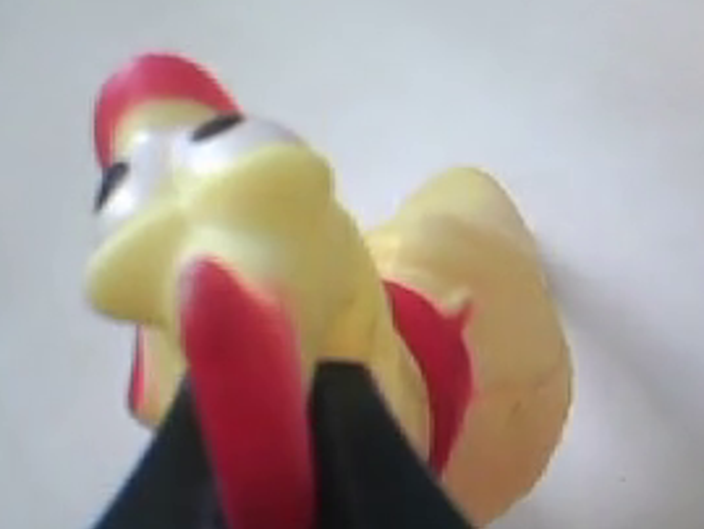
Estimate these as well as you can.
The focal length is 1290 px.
What's the z-distance of the spot at pixel 205,205 from the camera?
A) 0.077 metres B) 0.164 metres C) 0.113 metres
Answer:
C)
Please report the distance between the lens and the spot at pixel 244,360.
A) 0.029 metres B) 0.052 metres C) 0.093 metres
Answer:
C)
How far does the spot at pixel 681,404 lie from the point of view of this shot?
A) 0.786 metres B) 1.569 metres C) 0.394 metres
Answer:
C)
